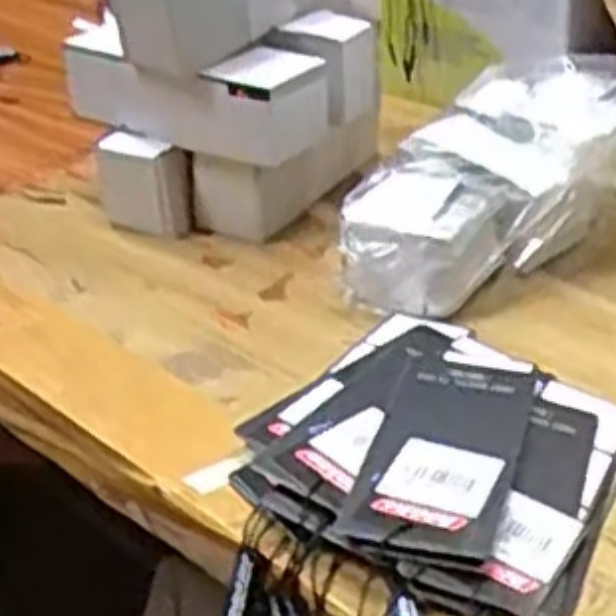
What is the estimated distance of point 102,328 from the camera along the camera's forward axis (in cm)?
51.9

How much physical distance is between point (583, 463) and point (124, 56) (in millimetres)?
291

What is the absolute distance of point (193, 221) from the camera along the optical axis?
1.928ft

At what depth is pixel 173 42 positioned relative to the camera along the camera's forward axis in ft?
1.76

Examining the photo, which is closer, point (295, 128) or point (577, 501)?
point (577, 501)

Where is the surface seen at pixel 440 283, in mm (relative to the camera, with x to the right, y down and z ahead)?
(56, -11, 508)

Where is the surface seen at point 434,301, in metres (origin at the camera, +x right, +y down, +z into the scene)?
(0.054, -0.003, 0.512)

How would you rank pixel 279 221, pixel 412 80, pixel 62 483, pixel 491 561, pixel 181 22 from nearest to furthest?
pixel 491 561, pixel 181 22, pixel 279 221, pixel 412 80, pixel 62 483

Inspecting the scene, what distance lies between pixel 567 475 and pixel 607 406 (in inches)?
2.01

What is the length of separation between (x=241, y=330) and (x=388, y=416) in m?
0.11

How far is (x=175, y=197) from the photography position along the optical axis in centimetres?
57.9

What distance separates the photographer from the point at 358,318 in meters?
0.52

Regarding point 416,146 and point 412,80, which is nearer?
point 416,146

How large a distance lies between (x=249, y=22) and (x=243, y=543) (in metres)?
0.28

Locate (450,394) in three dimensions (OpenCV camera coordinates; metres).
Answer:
(0.052, 0.032, 0.437)

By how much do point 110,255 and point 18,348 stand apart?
0.303 ft

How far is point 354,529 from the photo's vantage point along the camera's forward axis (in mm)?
373

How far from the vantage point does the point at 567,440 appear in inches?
16.68

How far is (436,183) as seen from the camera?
52.7 centimetres

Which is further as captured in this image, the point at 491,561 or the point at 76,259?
the point at 76,259

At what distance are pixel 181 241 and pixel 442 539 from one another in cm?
25.6

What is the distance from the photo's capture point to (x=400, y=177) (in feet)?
1.75

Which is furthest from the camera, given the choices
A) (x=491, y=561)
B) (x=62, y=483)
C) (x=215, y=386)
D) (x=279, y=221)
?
(x=62, y=483)
